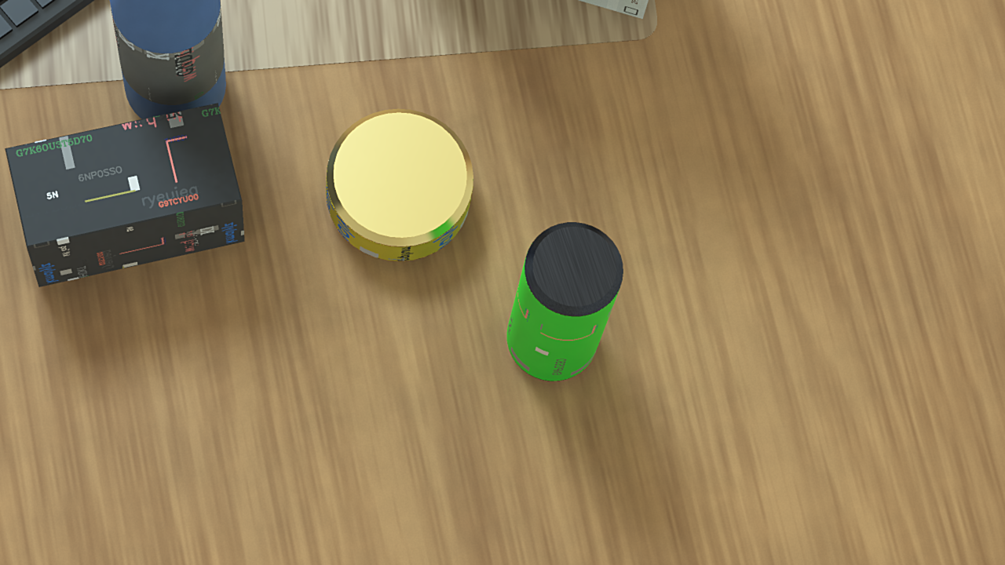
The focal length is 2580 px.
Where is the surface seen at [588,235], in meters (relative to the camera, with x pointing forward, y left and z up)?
(1.379, -0.046, 0.025)

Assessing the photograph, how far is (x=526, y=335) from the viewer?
56.42 inches

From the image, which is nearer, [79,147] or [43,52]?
[79,147]

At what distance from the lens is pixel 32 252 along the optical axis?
4.687 ft

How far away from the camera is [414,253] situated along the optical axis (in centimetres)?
149.2

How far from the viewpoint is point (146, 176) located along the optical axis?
1.437m

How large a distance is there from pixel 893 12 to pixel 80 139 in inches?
19.81

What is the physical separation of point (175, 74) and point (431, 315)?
0.204 m

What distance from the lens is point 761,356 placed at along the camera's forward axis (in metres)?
1.506

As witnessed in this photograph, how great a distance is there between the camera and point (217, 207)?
1.438 meters

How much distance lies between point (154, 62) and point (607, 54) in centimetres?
28.9

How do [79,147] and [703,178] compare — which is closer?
[79,147]

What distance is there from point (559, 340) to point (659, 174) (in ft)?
0.558

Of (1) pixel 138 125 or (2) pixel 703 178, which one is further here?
(2) pixel 703 178

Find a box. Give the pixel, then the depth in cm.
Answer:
(126,195), 143.3 cm

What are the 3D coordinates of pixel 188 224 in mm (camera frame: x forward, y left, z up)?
(1451, 177, 33)

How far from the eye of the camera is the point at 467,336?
4.911ft

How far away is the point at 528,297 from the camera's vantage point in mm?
1385
